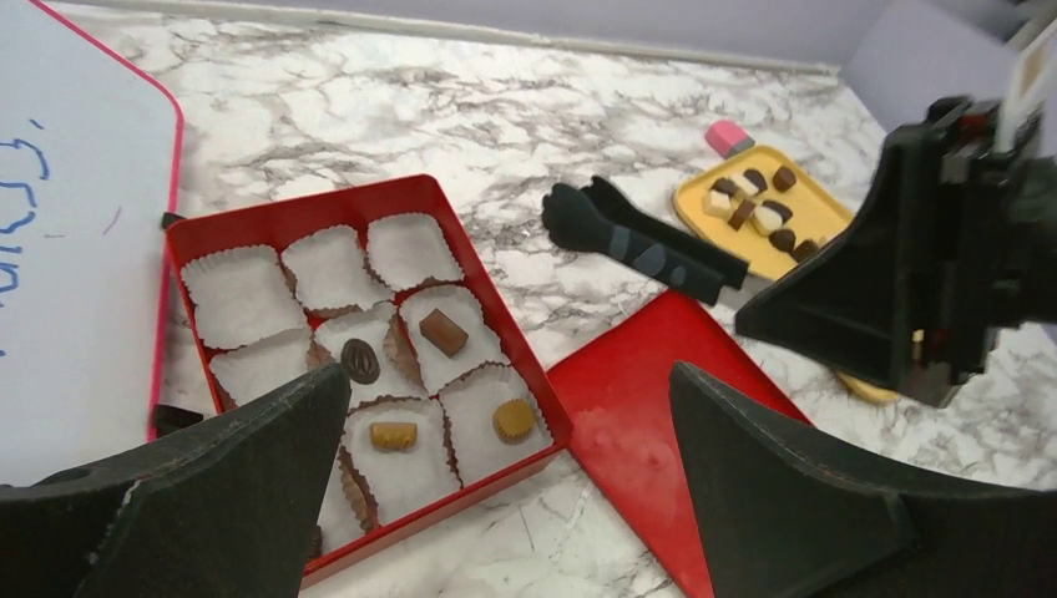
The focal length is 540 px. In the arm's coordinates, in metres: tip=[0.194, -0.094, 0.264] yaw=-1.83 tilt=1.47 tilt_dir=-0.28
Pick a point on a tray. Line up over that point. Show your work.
Tray: pixel (611, 379)
Where the gripper would land: (423, 546)
Gap right in the picture ≈ 0.144 m
Gap up in the picture ≈ 0.137 m
Picture right, in the arm's axes = (cos(yaw), sin(yaw)) = (cos(-1.83), sin(-1.83)) = (-0.256, -0.967)
Picture up, in the arm's axes = (-sin(yaw), cos(yaw)) = (0.967, -0.256)
Move = gap right × picture right + gap up × picture up = 0.144 × (-0.256, -0.967) + 0.137 × (0.967, -0.256) = (0.096, -0.174) m
Goal = tip + move = (0.194, -0.094) + (0.096, -0.174) = (0.290, -0.268) m
Length of the move = √(0.096² + (-0.174)²) = 0.199 m
Lined up before the move (within 0.02 m)? 0.199 ≥ 0.02, so no
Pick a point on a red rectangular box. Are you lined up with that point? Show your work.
Red rectangular box: pixel (277, 223)
Where the gripper would land: (423, 546)
Gap right in the picture ≈ -0.137 m
Gap up in the picture ≈ 0.216 m
Picture right, in the arm's axes = (cos(yaw), sin(yaw)) = (cos(-1.83), sin(-1.83)) = (-0.256, -0.967)
Picture up, in the arm's axes = (-sin(yaw), cos(yaw)) = (0.967, -0.256)
Move = gap right × picture right + gap up × picture up = -0.137 × (-0.256, -0.967) + 0.216 × (0.967, -0.256) = (0.244, 0.077) m
Goal = tip + move = (0.194, -0.094) + (0.244, 0.077) = (0.438, -0.017) m
Length of the move = √(0.244² + 0.077²) = 0.256 m
Lined up (within 0.02 m)? 0.256 ≥ 0.02, so no
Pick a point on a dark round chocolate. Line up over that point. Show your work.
Dark round chocolate: pixel (358, 354)
Where the gripper would land: (423, 546)
Gap right in the picture ≈ -0.061 m
Gap up in the picture ≈ 0.126 m
Picture right, in the arm's axes = (cos(yaw), sin(yaw)) = (cos(-1.83), sin(-1.83)) = (-0.256, -0.967)
Picture up, in the arm's axes = (-sin(yaw), cos(yaw)) = (0.967, -0.256)
Move = gap right × picture right + gap up × picture up = -0.061 × (-0.256, -0.967) + 0.126 × (0.967, -0.256) = (0.137, 0.027) m
Goal = tip + move = (0.194, -0.094) + (0.137, 0.027) = (0.331, -0.067) m
Length of the move = √(0.137² + 0.027²) = 0.140 m
Lined up before the move (within 0.02 m)? 0.140 ≥ 0.02, so no
